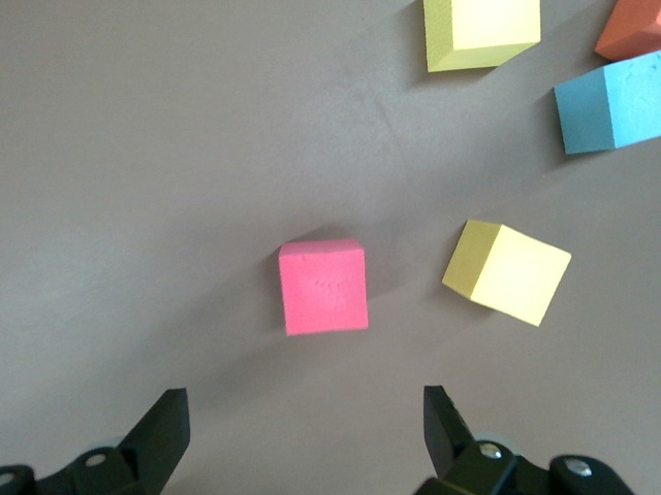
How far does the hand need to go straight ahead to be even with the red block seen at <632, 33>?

15.5 cm

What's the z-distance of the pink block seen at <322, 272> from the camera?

29.1 cm

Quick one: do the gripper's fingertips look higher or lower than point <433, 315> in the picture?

lower

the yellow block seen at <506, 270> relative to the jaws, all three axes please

right 14.3 cm, up 2.7 cm, forward 13.9 cm

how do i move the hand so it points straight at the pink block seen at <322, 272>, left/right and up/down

right 0.5 cm, up 2.8 cm

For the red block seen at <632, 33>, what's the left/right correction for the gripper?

right 23.6 cm

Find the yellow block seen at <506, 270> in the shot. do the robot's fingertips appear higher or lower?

lower

